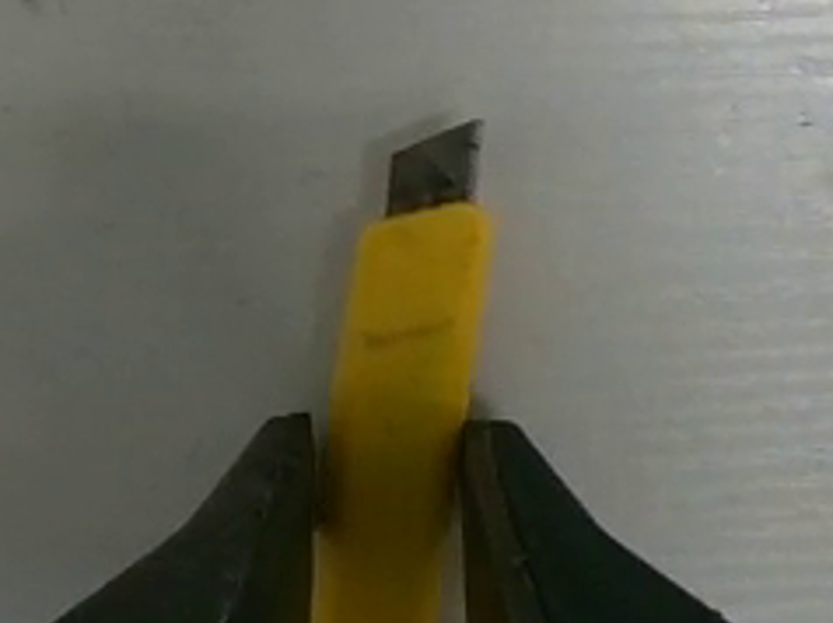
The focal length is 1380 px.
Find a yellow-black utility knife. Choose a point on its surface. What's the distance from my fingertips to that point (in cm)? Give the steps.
Where the fingertips would meet: at (383, 449), depth ≈ 14.9 cm
Yellow-black utility knife: at (414, 302), depth ≈ 14.5 cm
Ahead = object depth - fingertip depth = 14.5 - 14.9 = -0.4 cm
Right of the fingertips ≈ 0.3 cm
Down from the fingertips ≈ -1.6 cm
Distance = √(ahead² + right² + down²) = √((-0.4)² + 0.3² + (-1.6)²) = 1.7 cm
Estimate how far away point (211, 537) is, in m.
0.112
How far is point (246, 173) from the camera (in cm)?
15.0
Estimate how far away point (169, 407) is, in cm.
15.6
